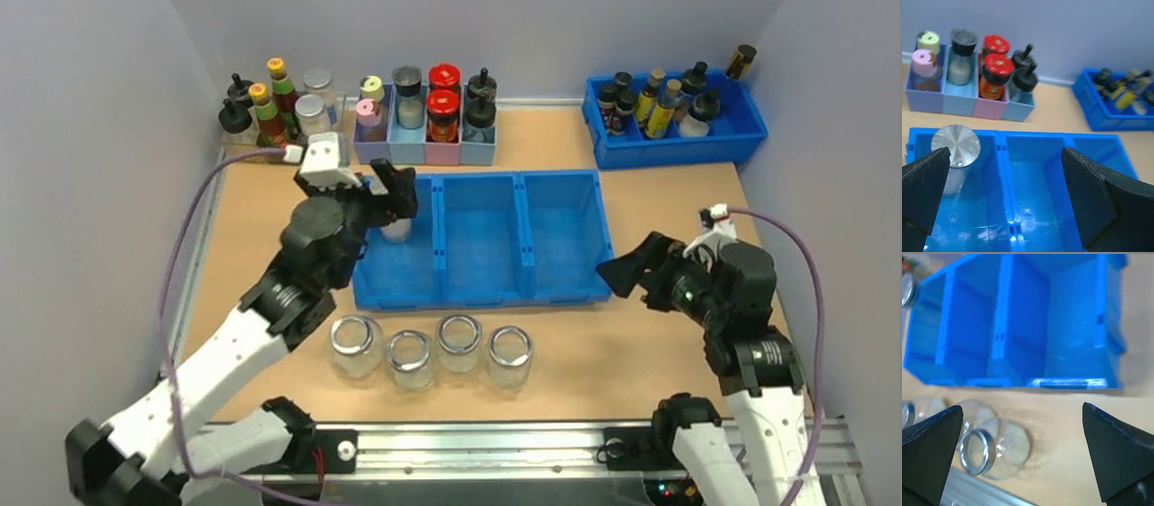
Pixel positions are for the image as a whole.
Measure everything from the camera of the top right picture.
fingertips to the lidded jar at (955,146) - 15.4 cm
